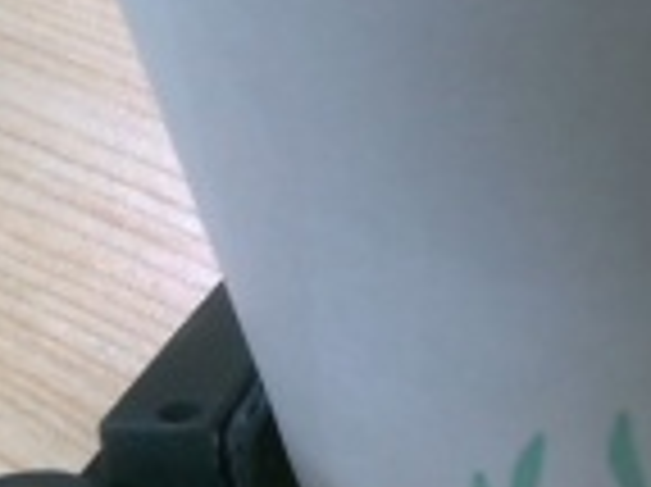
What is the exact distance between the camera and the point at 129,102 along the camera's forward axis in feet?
0.59

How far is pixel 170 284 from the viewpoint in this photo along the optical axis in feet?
0.50

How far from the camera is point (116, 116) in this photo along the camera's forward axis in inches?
7.02

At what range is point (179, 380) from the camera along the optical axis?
7.9cm

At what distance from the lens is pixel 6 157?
0.18m

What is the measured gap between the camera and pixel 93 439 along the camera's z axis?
141 millimetres

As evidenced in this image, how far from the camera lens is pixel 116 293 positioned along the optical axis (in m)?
0.15

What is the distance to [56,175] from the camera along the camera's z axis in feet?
0.57

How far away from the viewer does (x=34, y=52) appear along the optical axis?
0.19 meters
